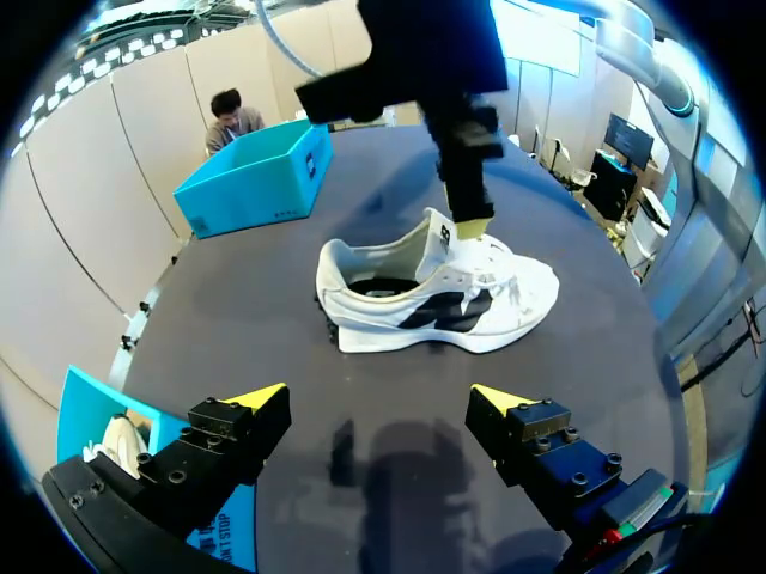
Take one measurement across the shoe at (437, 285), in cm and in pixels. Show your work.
Physical size ≈ 13.4 cm
Opposite edges: (437, 212), (437, 340)
Apparent size = 340 − 212 = 128 px
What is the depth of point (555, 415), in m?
0.060
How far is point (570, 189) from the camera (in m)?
1.610
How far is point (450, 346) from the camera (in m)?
0.280
